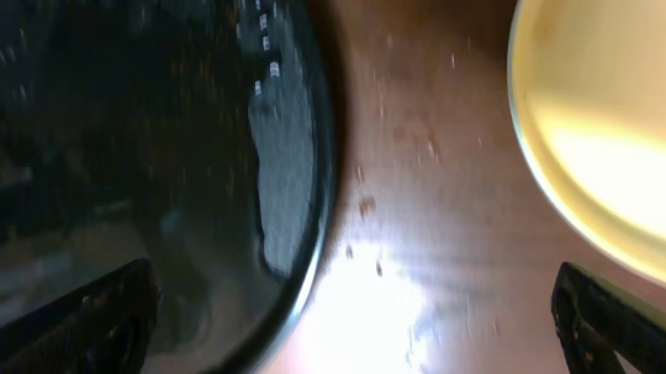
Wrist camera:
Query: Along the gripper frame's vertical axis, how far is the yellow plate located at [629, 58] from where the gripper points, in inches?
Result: Up 1.4 in
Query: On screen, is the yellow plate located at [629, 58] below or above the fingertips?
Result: Above
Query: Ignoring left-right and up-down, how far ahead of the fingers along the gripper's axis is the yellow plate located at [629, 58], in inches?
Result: 4.0 in
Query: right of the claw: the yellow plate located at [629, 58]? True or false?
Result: True
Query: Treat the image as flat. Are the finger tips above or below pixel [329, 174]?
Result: Below
